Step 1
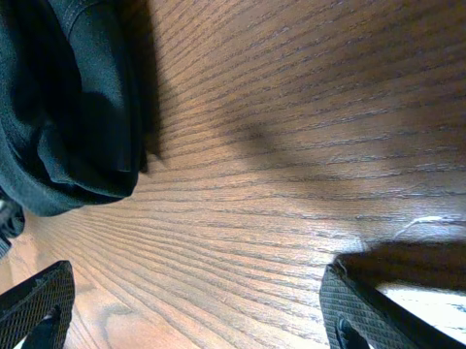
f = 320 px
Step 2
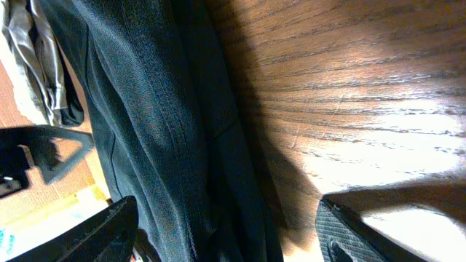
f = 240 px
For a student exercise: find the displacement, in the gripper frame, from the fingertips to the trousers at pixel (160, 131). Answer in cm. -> 3.0 centimetres left; 2.8 centimetres up; 2.0 centimetres forward
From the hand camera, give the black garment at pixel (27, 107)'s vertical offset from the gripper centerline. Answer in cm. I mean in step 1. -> 3.9 centimetres up
